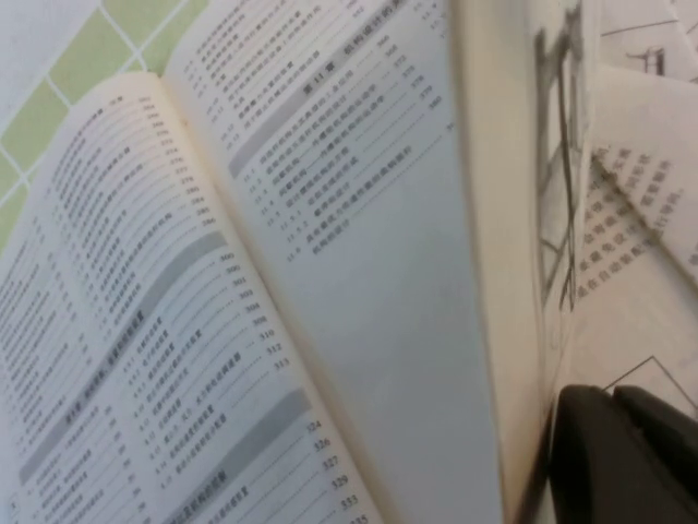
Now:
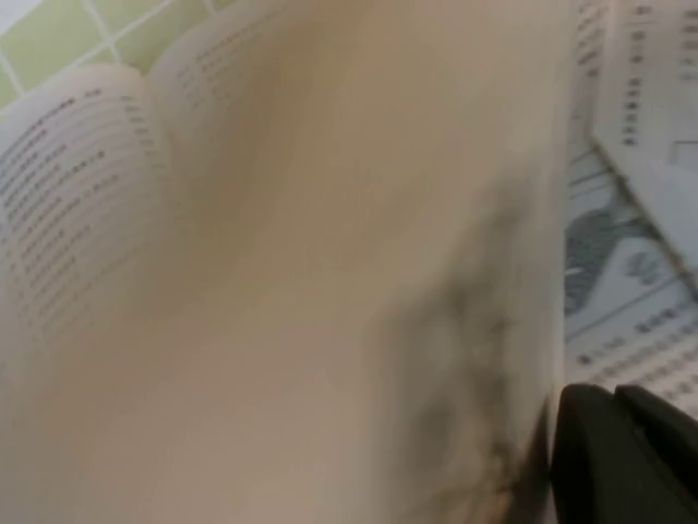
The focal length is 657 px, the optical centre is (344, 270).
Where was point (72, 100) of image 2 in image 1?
[101, 110]
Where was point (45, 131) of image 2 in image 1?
[84, 140]
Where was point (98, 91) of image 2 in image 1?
[120, 97]
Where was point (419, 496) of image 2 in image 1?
[395, 388]
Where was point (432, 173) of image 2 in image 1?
[389, 113]
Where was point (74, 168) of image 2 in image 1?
[110, 166]
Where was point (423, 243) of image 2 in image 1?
[389, 177]
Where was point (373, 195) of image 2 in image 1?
[346, 143]
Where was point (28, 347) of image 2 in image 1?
[95, 317]
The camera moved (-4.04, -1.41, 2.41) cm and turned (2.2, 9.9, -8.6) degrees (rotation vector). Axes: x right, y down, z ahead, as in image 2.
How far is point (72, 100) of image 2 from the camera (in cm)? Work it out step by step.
Match in image 1: (101, 110)
Lens distortion: small
Without the rotation = (101, 110) rotated by (-2.2, -9.9, 8.6) degrees = (-7, 79)
Parallax in x = -7 − 72 = -79 px
Pixels from centre = -7 − 344 = -351 px
Depth = (focal length × move right − pixels from centre × move ahead) ÷ parallax = (657 × (-4.04) − (-351) × 2.41) ÷ (-79) = (-2654.28 − (-845.91)) ÷ (-79) = -1808.37 ÷ (-79) = 22.9 cm
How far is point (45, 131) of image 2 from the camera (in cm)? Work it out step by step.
Match in image 1: (84, 140)
Lens distortion: small
Without the rotation = (84, 140) rotated by (-2.2, -9.9, 8.6) degrees = (-32, 107)
Parallax in x = -32 − 45 = -77 px
Pixels from centre = -32 − 344 = -376 px
Depth = (focal length × move right − pixels from centre × move ahead) ÷ parallax = (657 × (-4.04) − (-376) × 2.41) ÷ (-77) = (-2654.28 − (-906.16)) ÷ (-77) = -1748.12 ÷ (-77) = 22.7 cm
